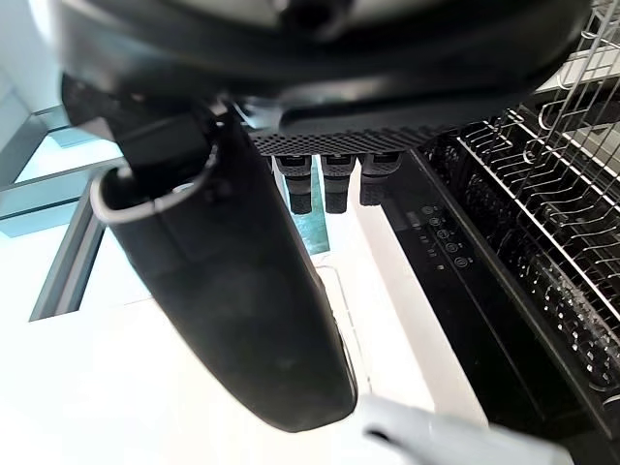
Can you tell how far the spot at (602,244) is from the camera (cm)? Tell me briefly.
Roughly 38.2 centimetres from the viewpoint.
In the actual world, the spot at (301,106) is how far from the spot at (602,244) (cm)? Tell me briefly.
Just about 50.6 centimetres.
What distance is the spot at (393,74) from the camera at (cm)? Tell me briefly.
The spot at (393,74) sits about 4.5 centimetres away.
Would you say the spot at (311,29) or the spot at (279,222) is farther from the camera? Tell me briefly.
That's the spot at (279,222).
